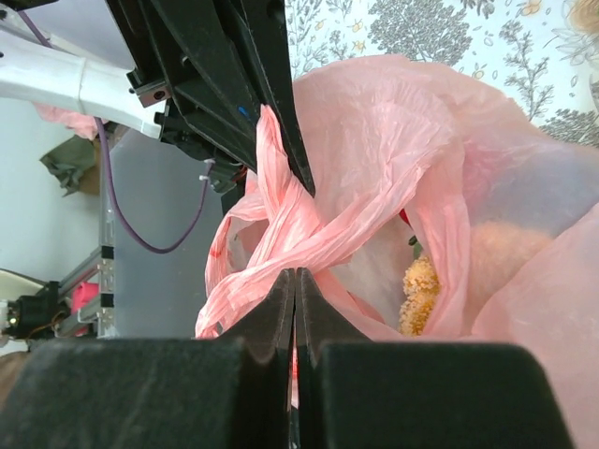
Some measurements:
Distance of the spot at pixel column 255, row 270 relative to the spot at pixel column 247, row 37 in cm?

It's about 9.3cm.

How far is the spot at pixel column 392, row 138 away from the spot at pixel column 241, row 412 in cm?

Looks like 16.1cm.

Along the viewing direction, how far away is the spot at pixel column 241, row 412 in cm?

I'd estimate 3.8cm.

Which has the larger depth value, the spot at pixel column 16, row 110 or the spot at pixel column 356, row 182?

Looks like the spot at pixel column 16, row 110.

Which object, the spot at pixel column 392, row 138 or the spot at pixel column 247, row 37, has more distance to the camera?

My answer is the spot at pixel column 392, row 138.

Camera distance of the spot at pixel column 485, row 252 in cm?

About 23.2cm from the camera.

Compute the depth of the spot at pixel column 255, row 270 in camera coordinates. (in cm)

Its depth is about 15.2cm.

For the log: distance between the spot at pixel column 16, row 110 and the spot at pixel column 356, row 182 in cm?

About 267.0cm, straight-line.

